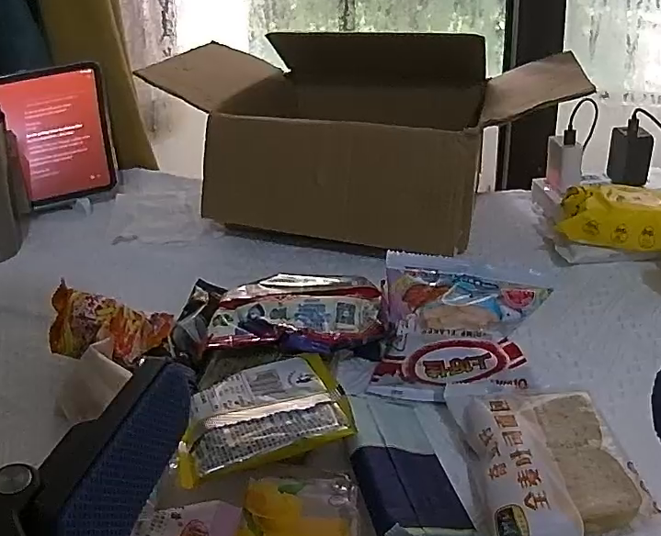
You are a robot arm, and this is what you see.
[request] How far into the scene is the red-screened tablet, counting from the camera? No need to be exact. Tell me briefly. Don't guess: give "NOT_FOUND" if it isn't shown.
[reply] Estimated at 0.64 m.
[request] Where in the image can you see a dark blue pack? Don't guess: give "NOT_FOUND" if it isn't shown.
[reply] (414,487)
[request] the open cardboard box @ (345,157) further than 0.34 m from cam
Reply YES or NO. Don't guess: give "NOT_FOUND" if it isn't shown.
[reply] YES
